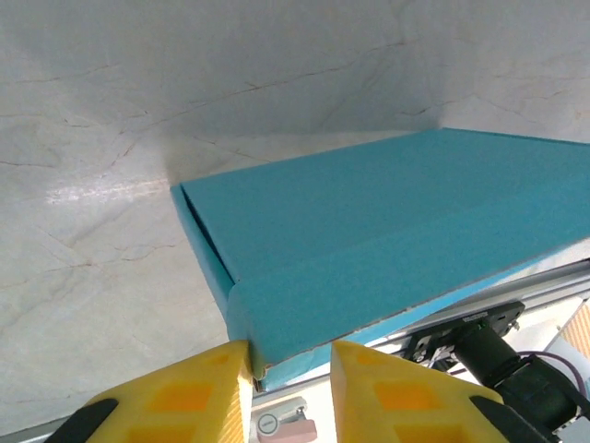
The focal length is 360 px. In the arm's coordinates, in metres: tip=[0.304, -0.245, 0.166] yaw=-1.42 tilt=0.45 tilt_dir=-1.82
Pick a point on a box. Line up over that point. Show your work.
Box: pixel (369, 231)
Going straight down, the gripper lands at: (290, 355)
Gap right in the picture ≈ 0.045 m
Gap up in the picture ≈ 0.004 m
Picture right, in the arm's axes = (cos(yaw), sin(yaw)) = (cos(-1.42), sin(-1.42)) = (0.150, -0.989)
Picture up, in the arm's axes = (-sin(yaw), cos(yaw)) = (0.989, 0.150)
Move = gap right × picture right + gap up × picture up = 0.045 × (0.150, -0.989) + 0.004 × (0.989, 0.150) = (0.011, -0.044) m
Target = tip + move = (0.304, -0.245) + (0.011, -0.044) = (0.315, -0.289) m
Length of the move = √(0.011² + (-0.044)²) = 0.045 m
Lined up before the move (within 0.02 m)? 0.045 ≥ 0.02, so no
